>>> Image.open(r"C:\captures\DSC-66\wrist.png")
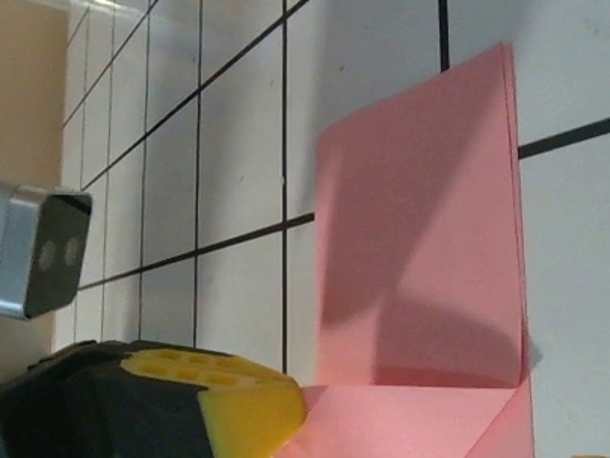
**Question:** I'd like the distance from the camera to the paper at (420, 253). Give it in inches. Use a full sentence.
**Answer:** In this image, the depth of the paper at (420, 253) is roughly 7.7 inches.

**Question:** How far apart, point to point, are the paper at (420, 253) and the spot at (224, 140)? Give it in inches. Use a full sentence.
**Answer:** The distance of the paper at (420, 253) from the spot at (224, 140) is about 6.7 inches.

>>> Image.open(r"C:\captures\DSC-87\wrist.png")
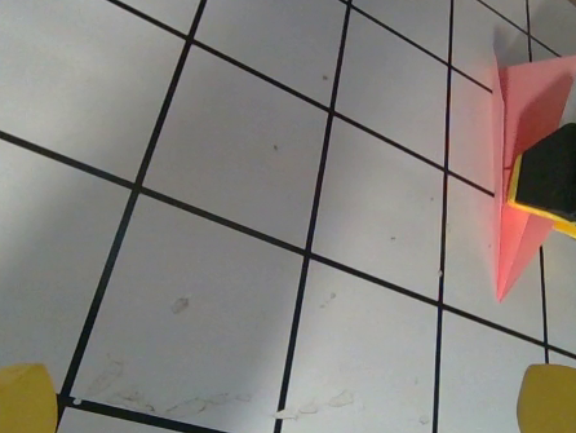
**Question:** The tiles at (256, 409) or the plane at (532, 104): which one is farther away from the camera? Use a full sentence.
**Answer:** Of the pair the tiles at (256, 409) and the plane at (532, 104), the one farther out is the plane.

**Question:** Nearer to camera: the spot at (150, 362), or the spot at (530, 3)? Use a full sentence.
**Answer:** When the spot at (150, 362) and the spot at (530, 3) are compared by distance to the camera, the closer is the spot at (150, 362).

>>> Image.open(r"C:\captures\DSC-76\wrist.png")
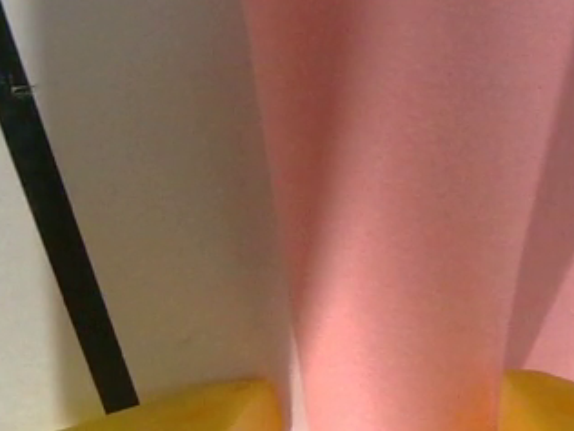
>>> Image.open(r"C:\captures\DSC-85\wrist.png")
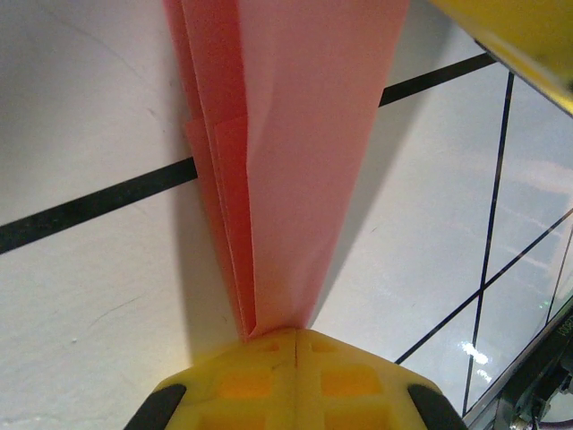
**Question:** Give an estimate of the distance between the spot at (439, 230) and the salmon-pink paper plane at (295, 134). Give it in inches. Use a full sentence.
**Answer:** The distance of the spot at (439, 230) from the salmon-pink paper plane at (295, 134) is about 3.0 inches.

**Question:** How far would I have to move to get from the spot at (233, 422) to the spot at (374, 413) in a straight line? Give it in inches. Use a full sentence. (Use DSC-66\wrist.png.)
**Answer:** From the spot at (233, 422) to the spot at (374, 413) it is 1.9 inches.

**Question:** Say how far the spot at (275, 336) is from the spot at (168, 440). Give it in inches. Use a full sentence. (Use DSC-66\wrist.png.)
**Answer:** Taking depth into account, the spot at (275, 336) and the spot at (168, 440) are 3.6 inches apart.

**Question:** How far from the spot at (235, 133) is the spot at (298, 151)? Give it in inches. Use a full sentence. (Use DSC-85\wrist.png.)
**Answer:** The estimated distance from the spot at (235, 133) to the spot at (298, 151) is 0.6 inches.

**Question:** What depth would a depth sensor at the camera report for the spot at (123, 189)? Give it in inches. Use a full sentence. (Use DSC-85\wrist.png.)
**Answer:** The camera is separated from the spot at (123, 189) by 2.3 inches.

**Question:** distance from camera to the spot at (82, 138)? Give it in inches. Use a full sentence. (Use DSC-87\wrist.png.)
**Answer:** As far as I can tell, the spot at (82, 138) is 9.6 inches from the camera.

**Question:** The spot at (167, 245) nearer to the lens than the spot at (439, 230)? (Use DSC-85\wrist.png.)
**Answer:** Yes

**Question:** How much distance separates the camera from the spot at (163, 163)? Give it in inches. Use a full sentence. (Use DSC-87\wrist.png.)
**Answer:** The image puts the spot at (163, 163) at a depth of 10.2 inches.

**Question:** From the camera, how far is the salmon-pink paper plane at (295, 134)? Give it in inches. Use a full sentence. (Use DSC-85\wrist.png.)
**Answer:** The camera is separated from the salmon-pink paper plane at (295, 134) by 2.7 inches.

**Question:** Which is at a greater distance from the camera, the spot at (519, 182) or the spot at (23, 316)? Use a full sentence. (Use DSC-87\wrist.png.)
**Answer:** Between the spot at (519, 182) and the spot at (23, 316), the one lying at greater depth is the spot at (519, 182).

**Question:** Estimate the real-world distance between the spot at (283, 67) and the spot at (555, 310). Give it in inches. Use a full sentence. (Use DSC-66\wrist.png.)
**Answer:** A string stretched from the spot at (283, 67) to the spot at (555, 310) would measure 7.1 inches.

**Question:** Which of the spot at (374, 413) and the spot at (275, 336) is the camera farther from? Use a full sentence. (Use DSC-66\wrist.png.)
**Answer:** Between the spot at (374, 413) and the spot at (275, 336), the more distant from the lens is the spot at (275, 336).

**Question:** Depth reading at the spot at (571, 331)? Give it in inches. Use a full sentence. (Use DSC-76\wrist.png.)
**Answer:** The estimated depth of the spot at (571, 331) from the camera is 3.9 inches.

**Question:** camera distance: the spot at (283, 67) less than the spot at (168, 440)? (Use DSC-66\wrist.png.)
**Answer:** No

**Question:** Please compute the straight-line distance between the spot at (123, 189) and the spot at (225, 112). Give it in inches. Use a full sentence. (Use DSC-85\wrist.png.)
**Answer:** The estimated distance from the spot at (225, 112) to the spot at (123, 189) is 0.8 inches.

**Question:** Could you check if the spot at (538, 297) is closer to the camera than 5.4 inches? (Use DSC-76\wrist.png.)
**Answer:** Yes

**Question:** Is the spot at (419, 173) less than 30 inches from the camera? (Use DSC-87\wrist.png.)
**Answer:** Yes

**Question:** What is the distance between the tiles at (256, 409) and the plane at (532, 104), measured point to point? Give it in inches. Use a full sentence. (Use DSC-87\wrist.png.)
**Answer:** The actual distance between the tiles at (256, 409) and the plane at (532, 104) is close to 12.1 inches.

